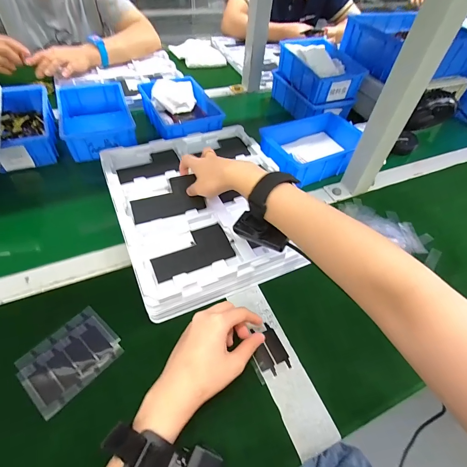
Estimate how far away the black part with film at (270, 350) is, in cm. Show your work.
Edge pixels: (266, 323), (289, 368)
Real size ≈ 6.2 cm
Size in the image = √((289 − 266)² + (368 − 323)²) = 51 px
Focal length ≈ 290 px
Depth = focal length × real size / size in the image = 290 × 6.2 / 51 = 35.3 cm
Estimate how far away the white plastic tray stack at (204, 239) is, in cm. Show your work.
Edge pixels: (158, 139), (208, 304)
Real size ≈ 27.9 cm
Size in the image = √((208 − 158)² + (304 − 139)²) = 172 px
Depth = focal length × real size / size in the image = 290 × 27.9 / 172 = 47.0 cm
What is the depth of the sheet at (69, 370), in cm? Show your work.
Edge pixels: (28, 396), (111, 329)
Real size ≈ 12.3 cm
Size in the image = √((111 − 28)² + (396 − 329)²) = 107 px
Depth = focal length × real size / size in the image = 290 × 12.3 / 107 = 33.3 cm
